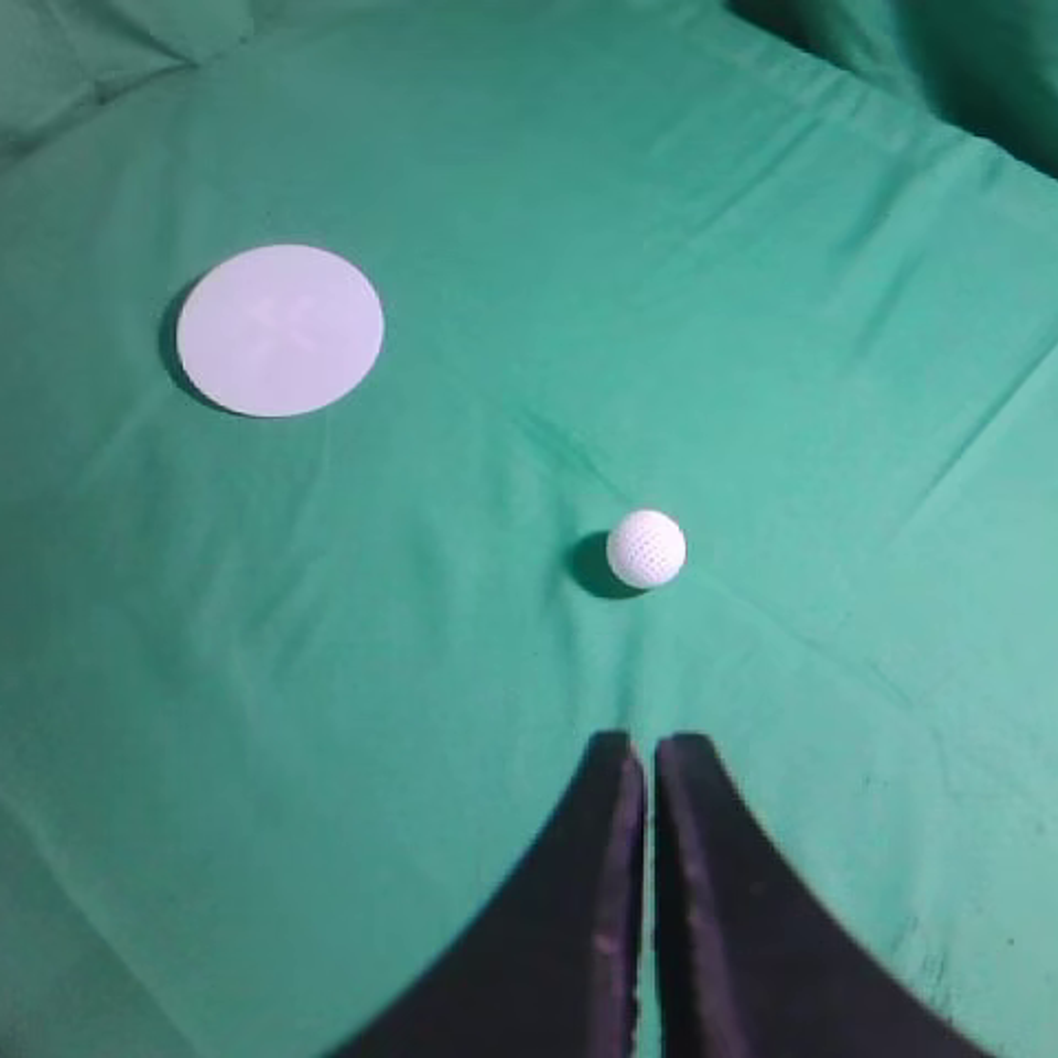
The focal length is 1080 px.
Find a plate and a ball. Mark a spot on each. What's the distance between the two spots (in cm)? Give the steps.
Plate: at (283, 329), depth ≈ 66.1 cm
Ball: at (646, 549), depth ≈ 54.3 cm
Offset across the image ≈ 25.6 cm
Depth offset = 66.1 − 54.3 = 11.8 cm
Straight-line distance = √(offset across the image² + depth offset²) = √(25.6² + 11.8²) = 28.2 cm
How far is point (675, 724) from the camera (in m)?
0.53
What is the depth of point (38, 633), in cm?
57.3
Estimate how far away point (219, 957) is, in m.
0.49
